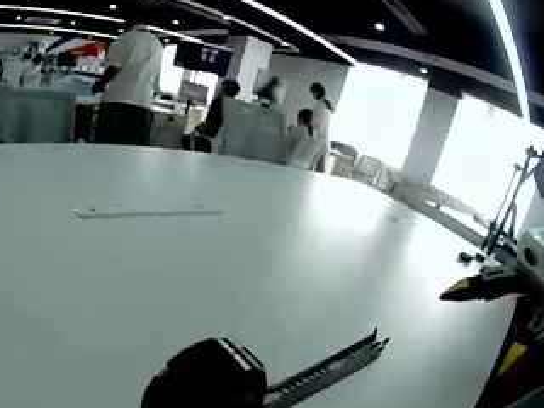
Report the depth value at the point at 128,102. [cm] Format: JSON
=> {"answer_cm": 292.8}
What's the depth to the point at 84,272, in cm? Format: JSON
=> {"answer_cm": 38.3}
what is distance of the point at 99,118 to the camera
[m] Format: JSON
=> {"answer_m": 2.924}
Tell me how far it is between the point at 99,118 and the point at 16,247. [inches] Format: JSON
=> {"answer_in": 115.2}
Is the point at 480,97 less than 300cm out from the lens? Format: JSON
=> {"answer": false}
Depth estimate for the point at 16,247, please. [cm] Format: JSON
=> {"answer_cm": 38.4}
